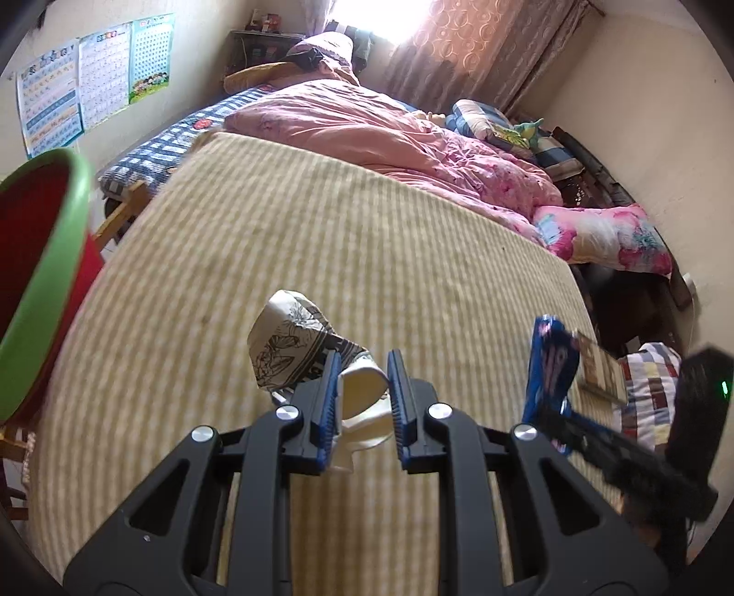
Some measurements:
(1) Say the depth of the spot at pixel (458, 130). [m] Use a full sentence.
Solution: The camera is separated from the spot at pixel (458, 130) by 1.48 m.
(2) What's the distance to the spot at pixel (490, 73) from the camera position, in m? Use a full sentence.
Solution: From the viewpoint of this photo, the spot at pixel (490, 73) is 1.80 m away.
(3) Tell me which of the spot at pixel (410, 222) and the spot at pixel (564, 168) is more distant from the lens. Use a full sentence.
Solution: Comparing the spot at pixel (564, 168) and the spot at pixel (410, 222), the more distant object is the spot at pixel (564, 168).
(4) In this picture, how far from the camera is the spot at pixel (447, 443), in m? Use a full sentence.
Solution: The range from the camera to the spot at pixel (447, 443) is 0.07 m.
